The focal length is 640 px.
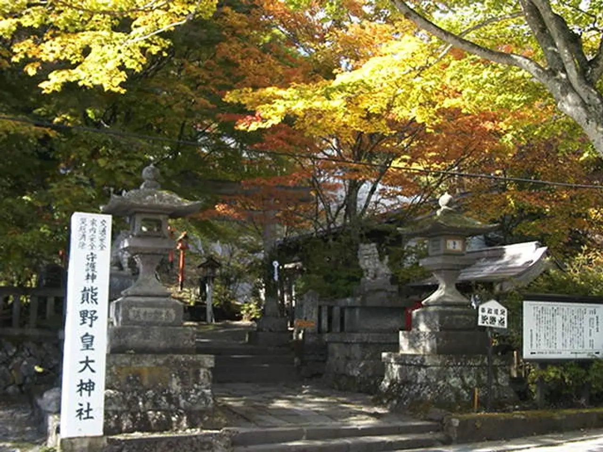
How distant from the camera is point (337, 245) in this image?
1695 centimetres

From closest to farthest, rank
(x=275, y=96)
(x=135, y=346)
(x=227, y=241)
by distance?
(x=135, y=346), (x=275, y=96), (x=227, y=241)

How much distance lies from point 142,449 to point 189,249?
25.2 meters

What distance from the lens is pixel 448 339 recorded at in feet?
37.4

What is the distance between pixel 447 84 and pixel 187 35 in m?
5.79

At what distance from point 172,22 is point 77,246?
5.53m

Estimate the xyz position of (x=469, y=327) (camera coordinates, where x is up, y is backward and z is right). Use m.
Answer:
(-1.88, -11.70, 3.10)

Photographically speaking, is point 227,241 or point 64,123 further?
point 227,241

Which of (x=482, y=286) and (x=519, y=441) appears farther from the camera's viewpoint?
(x=482, y=286)

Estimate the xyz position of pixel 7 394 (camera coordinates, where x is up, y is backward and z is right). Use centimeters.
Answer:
(-333, -1255, -581)

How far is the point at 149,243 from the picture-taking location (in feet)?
31.2

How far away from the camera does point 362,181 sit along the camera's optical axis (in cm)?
1753

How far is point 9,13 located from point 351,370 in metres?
10.1

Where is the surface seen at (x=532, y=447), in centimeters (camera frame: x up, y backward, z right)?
(-348, -997, 362)

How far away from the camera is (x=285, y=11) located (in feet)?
54.5

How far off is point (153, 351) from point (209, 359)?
2.77 ft

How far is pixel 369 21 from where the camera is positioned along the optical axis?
1694cm

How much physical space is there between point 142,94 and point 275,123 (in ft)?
12.2

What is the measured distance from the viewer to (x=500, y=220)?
63.4ft

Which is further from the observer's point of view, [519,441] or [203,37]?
[203,37]

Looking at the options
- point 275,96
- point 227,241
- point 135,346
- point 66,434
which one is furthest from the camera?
point 227,241

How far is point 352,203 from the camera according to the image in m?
17.8

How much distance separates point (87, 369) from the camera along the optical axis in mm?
8016
